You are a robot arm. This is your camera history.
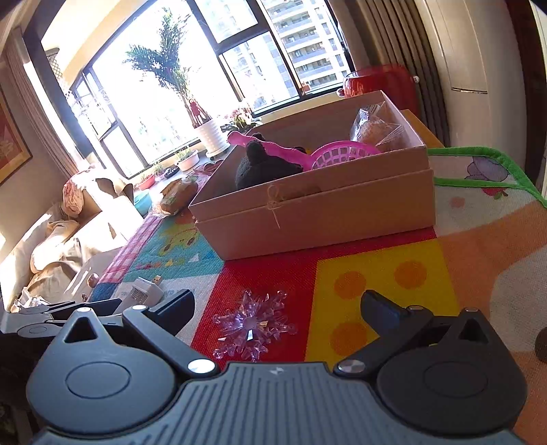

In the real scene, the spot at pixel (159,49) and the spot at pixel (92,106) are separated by 154.2 centimeters, point to point.
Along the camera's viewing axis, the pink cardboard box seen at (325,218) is 18.5 centimeters out.
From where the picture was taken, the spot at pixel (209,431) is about 3.4 centimeters away.
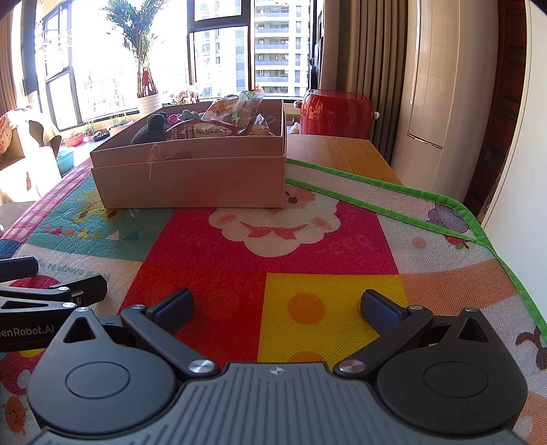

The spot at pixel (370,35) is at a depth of 69.9 centimeters.
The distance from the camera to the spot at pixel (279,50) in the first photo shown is 220.7 centimeters.
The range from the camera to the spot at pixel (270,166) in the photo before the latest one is 21.3 centimeters.
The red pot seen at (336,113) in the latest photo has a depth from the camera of 75.3 centimeters.
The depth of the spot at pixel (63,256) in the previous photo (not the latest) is 109.4 centimeters.
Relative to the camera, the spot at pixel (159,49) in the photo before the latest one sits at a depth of 213.2 centimeters.
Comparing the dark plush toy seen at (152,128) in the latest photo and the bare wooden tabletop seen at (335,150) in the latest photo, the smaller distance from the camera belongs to the dark plush toy.
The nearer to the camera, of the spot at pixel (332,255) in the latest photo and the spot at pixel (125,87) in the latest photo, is the spot at pixel (332,255) in the latest photo.
